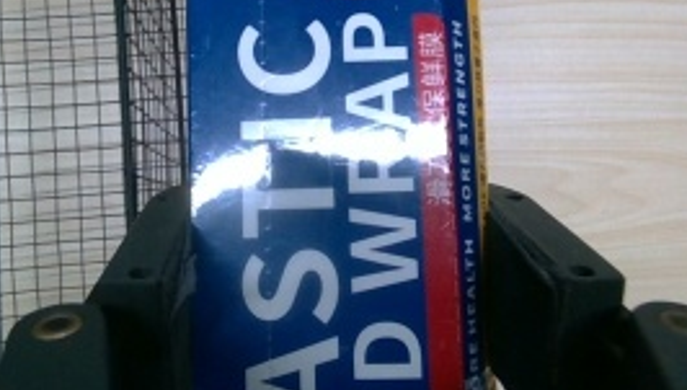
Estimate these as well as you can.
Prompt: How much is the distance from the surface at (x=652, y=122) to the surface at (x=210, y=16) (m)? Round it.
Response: 0.38 meters

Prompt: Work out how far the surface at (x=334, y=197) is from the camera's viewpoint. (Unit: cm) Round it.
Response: 8 centimeters

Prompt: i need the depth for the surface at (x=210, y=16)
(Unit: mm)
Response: 78 millimeters

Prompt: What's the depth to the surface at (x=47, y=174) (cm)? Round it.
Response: 33 centimeters

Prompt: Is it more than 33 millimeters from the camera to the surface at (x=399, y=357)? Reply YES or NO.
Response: YES

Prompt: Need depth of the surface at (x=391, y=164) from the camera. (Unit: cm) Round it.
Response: 8 centimeters

